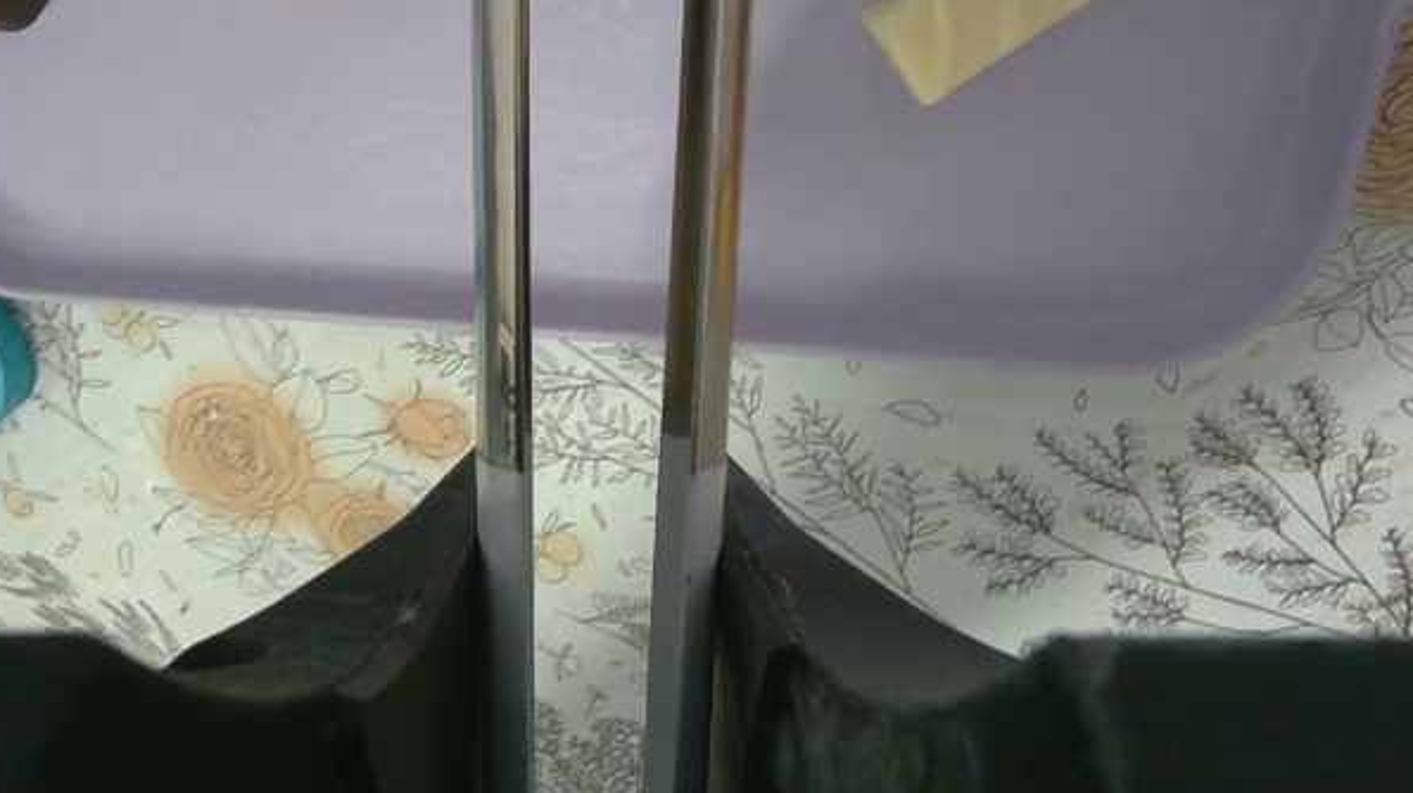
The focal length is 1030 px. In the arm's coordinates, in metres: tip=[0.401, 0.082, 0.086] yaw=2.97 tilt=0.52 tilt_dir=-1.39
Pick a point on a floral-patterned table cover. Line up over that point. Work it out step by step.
Floral-patterned table cover: at (1312, 487)
Going straight down, the gripper lands at: (675, 286)
Gap right in the picture: about 0.134 m
Gap up in the picture: about -0.039 m
Picture right, in the arm's axes = (cos(yaw), sin(yaw)) = (cos(2.97), sin(2.97)) = (-0.985, 0.171)
Picture up, in the arm's axes = (-sin(yaw), cos(yaw)) = (-0.171, -0.985)
Move = gap right * picture right + gap up * picture up = 0.134 * (-0.985, 0.171) + (-0.039) * (-0.171, -0.985) = (-0.125, 0.061) m
New position = tip + move = (0.401, 0.082) + (-0.125, 0.061) = (0.276, 0.143) m
Length of the move = sqrt((-0.125)^2 + 0.061^2) = 0.139 m
Already lined up (within 0.02 m)? 0.139 >= 0.02, so no
